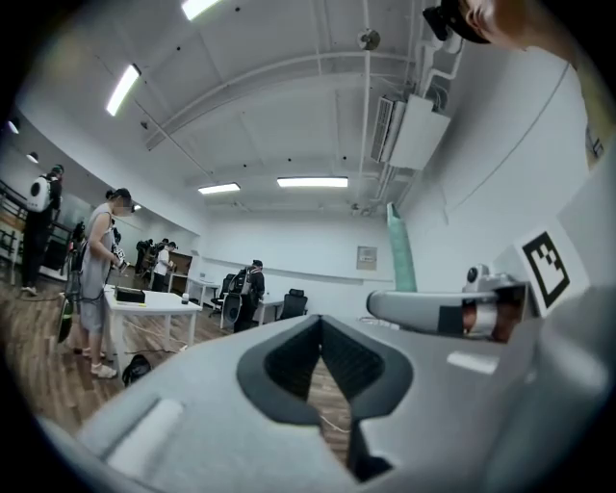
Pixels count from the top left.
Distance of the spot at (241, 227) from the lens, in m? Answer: about 3.84 m
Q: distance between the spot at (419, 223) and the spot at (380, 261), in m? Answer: about 1.21 m
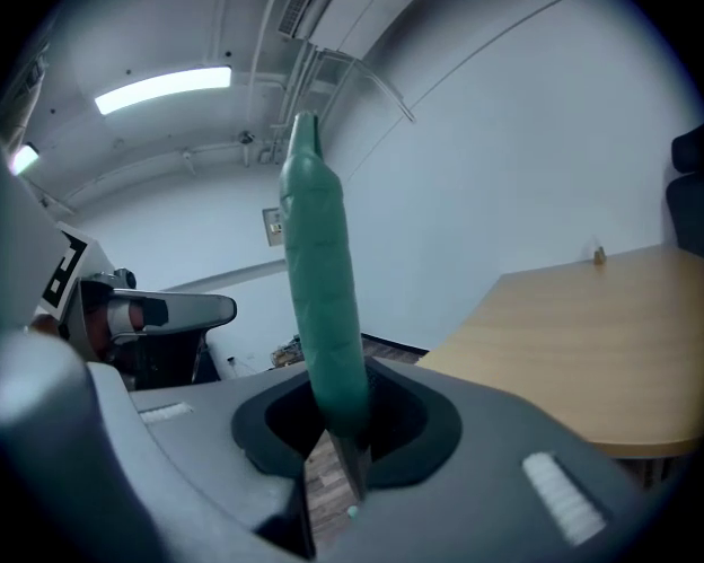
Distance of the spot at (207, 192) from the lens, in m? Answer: about 1.62 m
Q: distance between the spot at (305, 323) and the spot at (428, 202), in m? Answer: about 1.31 m
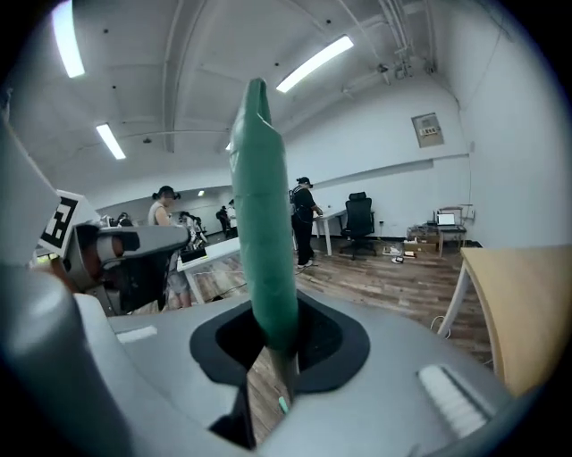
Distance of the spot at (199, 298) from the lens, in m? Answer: about 1.05 m
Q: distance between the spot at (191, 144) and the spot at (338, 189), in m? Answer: about 4.05 m
